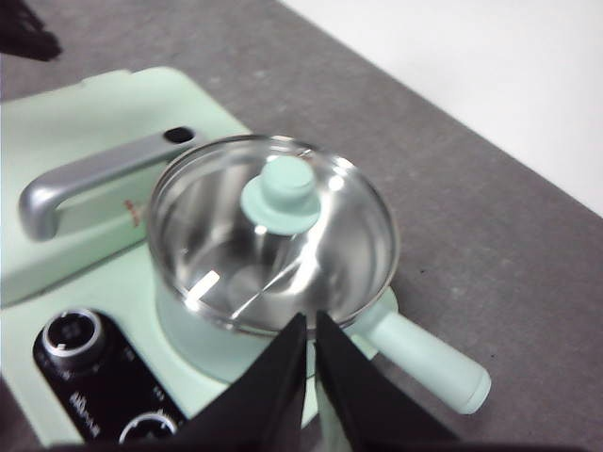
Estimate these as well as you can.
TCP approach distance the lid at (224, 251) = 201 mm
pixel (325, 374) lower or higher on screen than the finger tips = Lower
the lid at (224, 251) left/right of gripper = Left
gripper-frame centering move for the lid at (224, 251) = Left: 67 mm, down: 69 mm
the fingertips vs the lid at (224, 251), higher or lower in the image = Lower
